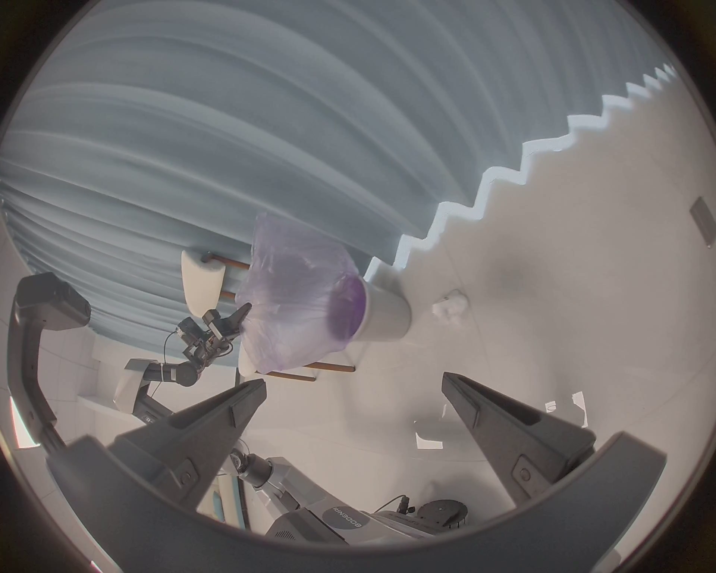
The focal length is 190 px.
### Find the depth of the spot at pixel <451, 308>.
48.5 cm

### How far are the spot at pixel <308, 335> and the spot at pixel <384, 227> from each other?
45.8 cm

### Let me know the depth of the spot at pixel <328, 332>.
47.9 cm

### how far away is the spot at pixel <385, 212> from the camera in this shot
55.2 cm

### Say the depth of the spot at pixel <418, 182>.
53.3 cm

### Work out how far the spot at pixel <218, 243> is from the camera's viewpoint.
64.1 cm

